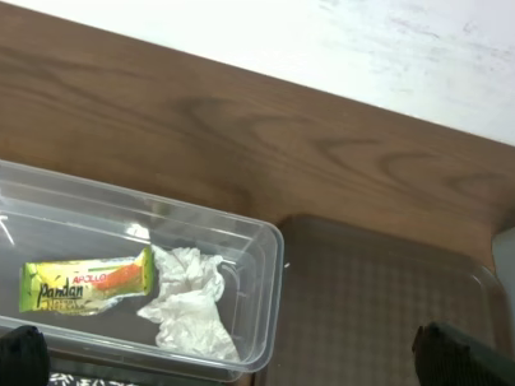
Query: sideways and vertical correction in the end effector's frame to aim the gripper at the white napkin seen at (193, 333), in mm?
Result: left by 33 mm; down by 218 mm
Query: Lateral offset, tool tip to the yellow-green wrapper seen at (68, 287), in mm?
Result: left by 159 mm
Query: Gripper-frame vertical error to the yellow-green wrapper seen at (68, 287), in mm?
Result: down by 187 mm
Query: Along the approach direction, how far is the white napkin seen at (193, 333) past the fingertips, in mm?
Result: roughly 229 mm
